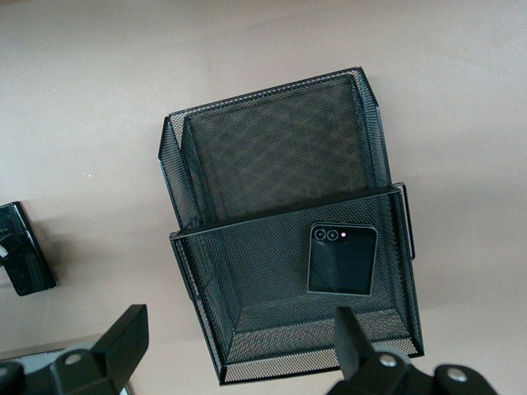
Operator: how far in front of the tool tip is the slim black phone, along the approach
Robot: ~18 cm
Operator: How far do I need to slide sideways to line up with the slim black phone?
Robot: Right 9 cm
